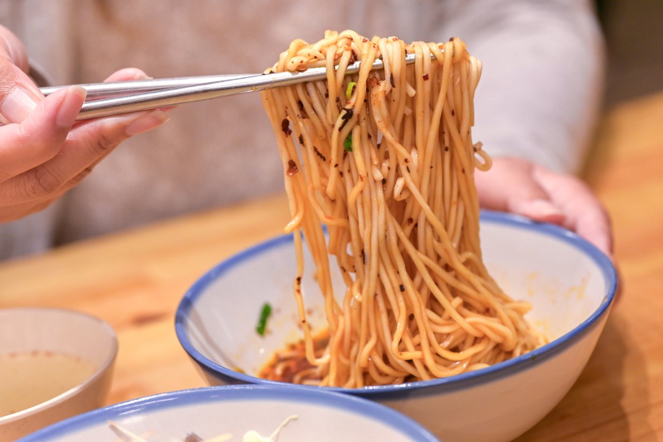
I need to know if the chopsticks near [191, 88] is closer than 30 cm to the camera.
(1) Yes
(2) No
2
I'm trying to figure out if the spot at pixel [425, 242] or the blue-rimmed bowl near [242, 418] is closer to the camera. Which?
(1) the spot at pixel [425, 242]
(2) the blue-rimmed bowl near [242, 418]
2
What's the depth to the spot at pixel [154, 368]?
(1) 25.1 cm
(2) 52.4 cm
2
The spot at pixel [244, 276] and the spot at pixel [376, 213]: which is further from the camera?
(1) the spot at pixel [244, 276]
(2) the spot at pixel [376, 213]
1
Measure how far the chopsticks near [191, 88] and the blue-rimmed bowl near [242, 418] are from each other.
(1) 8.3 cm
(2) 21.3 cm
(3) 5.2 cm
(4) 13.3 cm
4
If you stretched a string from the spot at pixel [425, 242] straight to the spot at pixel [376, 213], how long would it be?
(1) 1.8 cm
(2) 7.3 cm
(3) 4.6 cm
(4) 2.9 cm
4
Tell me how far it is between the spot at pixel [154, 368] and the spot at pixel [244, 276].
(1) 12.0 cm
(2) 7.2 cm
2
